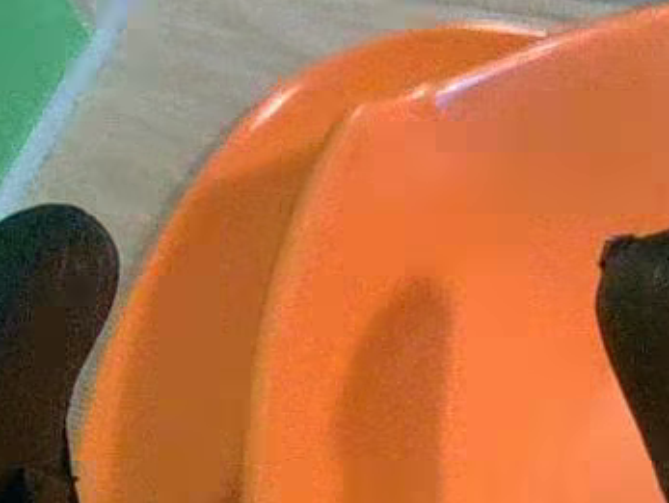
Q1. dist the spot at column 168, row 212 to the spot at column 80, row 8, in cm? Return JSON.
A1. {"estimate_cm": 7.9}

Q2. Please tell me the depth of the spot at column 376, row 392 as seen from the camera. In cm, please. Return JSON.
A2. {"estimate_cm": 12.7}

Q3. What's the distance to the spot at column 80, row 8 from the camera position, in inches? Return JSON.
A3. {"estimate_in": 9.7}

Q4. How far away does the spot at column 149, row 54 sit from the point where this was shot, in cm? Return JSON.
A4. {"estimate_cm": 25.5}

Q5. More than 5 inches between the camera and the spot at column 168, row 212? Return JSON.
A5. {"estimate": true}

